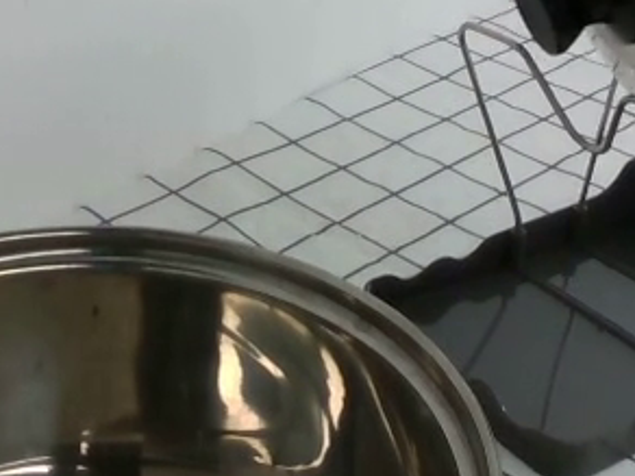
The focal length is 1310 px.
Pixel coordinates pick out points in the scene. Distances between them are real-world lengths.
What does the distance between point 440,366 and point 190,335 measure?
100 mm

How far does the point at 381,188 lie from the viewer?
77.3cm

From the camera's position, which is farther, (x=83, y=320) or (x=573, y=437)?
(x=573, y=437)

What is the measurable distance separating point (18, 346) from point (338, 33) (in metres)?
0.43

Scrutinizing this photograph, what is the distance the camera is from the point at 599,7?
0.52 metres

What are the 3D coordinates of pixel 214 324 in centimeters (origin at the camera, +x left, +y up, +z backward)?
(3.6, -3.0, -45.2)

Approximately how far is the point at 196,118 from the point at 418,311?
0.653 ft

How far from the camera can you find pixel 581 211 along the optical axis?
71.6cm

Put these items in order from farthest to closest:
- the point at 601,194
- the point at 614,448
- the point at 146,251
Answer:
the point at 601,194 > the point at 614,448 > the point at 146,251

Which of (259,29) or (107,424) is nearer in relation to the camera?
(107,424)

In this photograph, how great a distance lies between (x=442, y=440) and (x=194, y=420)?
0.12 meters

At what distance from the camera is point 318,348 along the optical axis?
17.10 inches

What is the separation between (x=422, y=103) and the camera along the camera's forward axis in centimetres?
87.8

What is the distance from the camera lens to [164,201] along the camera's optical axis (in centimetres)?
74.2

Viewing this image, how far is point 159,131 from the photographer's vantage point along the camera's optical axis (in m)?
0.75

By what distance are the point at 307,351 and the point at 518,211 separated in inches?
12.64

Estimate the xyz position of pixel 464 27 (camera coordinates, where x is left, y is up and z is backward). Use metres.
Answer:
(-0.103, 0.149, -0.940)

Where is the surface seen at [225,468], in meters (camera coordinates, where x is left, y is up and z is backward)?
(0.033, -0.084, -0.471)

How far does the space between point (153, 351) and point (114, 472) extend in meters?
0.05

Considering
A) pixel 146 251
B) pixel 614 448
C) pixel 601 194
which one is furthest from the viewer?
pixel 601 194

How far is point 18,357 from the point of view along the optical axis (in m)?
0.46

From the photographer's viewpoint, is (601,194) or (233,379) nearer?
(233,379)

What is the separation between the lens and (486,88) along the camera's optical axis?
2.973ft
